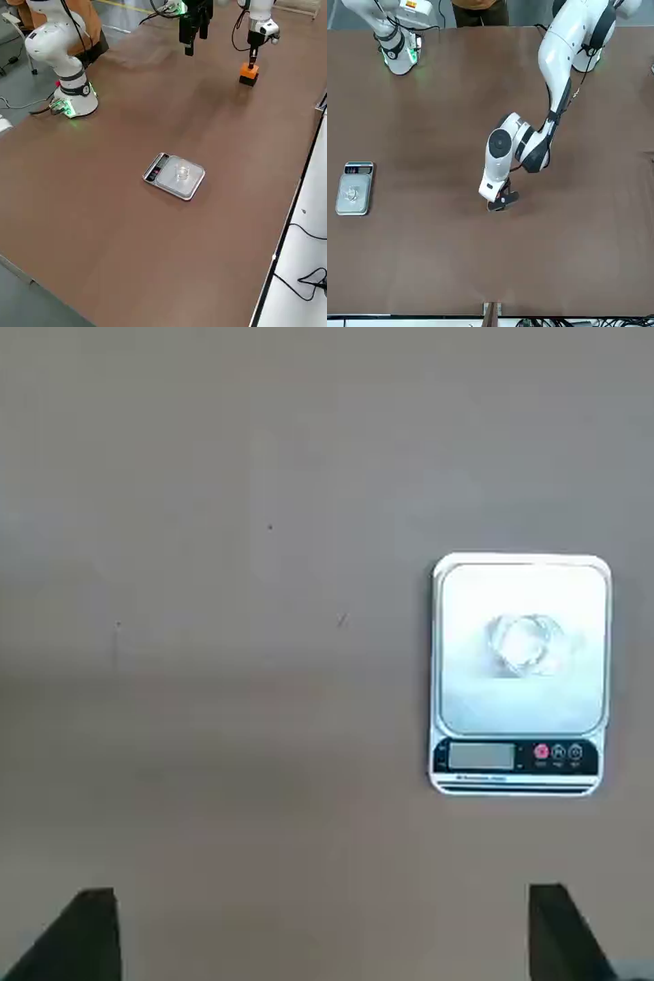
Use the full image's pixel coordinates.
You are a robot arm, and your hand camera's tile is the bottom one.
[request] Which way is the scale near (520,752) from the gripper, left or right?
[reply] right
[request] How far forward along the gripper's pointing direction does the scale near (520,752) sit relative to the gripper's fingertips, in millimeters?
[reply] 420 millimeters
